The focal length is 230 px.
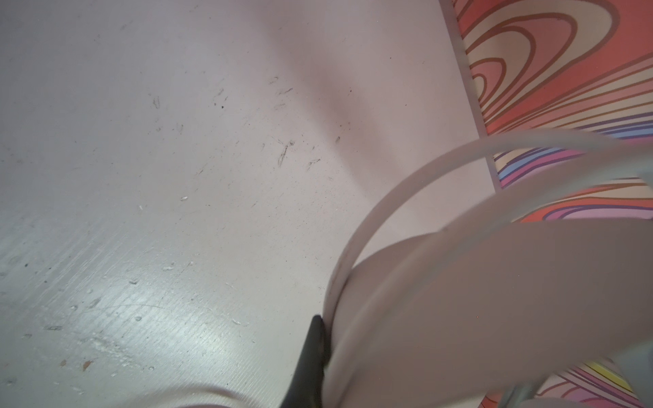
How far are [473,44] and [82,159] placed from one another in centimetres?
37.6

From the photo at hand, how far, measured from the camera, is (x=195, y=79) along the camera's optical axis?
0.149m

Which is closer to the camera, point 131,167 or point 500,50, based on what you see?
point 131,167

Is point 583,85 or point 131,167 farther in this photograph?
point 583,85

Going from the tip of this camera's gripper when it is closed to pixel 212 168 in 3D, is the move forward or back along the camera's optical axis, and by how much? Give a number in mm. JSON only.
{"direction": "forward", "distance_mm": 73}

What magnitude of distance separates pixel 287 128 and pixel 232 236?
0.093m

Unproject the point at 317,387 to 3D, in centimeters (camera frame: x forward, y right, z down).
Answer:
(6.1, -0.3, 4.7)

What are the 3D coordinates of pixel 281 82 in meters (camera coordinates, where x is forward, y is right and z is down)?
(0.175, -0.036, -0.084)

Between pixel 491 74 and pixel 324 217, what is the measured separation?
0.874 feet

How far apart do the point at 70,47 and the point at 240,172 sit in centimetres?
10.5

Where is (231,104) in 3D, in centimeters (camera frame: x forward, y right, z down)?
(16.3, -6.9, -6.4)

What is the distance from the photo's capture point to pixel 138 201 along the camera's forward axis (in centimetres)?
15.2

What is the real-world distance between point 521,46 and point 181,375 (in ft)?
1.457

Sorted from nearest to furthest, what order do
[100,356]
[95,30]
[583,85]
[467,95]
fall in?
[95,30] → [100,356] → [583,85] → [467,95]

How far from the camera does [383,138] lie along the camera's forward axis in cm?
23.3

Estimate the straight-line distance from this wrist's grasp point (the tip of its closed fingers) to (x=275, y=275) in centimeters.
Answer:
13.0

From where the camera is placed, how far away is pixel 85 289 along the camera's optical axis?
150mm

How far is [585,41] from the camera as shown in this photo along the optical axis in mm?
208

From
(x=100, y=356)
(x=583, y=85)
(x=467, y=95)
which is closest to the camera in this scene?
(x=100, y=356)

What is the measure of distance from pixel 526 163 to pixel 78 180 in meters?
0.492

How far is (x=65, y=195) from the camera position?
0.134 m

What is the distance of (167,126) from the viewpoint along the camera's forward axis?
149mm

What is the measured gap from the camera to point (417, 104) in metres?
0.244

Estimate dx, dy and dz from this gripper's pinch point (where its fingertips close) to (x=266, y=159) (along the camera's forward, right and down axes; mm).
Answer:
(89, -49, -82)

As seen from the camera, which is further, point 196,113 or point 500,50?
point 500,50

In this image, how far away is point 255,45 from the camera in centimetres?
16.0

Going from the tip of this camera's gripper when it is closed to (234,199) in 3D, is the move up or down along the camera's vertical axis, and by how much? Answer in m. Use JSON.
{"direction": "up", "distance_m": 0.052}
